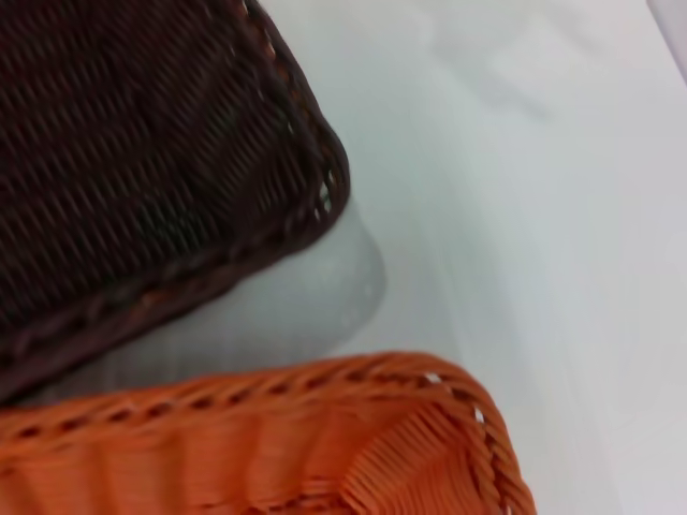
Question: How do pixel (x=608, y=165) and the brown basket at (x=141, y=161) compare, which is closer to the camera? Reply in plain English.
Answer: Looking at pixel (x=608, y=165) and the brown basket at (x=141, y=161), the camera sits closer to the brown basket at (x=141, y=161).

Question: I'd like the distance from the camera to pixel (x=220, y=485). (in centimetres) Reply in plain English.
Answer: The camera depth at pixel (x=220, y=485) is 26.4cm.

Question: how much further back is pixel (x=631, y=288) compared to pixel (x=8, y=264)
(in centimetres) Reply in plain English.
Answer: The additional distance from the camera to pixel (x=631, y=288), beyond pixel (x=8, y=264), is 6.9cm.

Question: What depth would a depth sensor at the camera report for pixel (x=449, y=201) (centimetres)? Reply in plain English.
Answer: Looking through the camera, pixel (x=449, y=201) is about 35.9cm away.

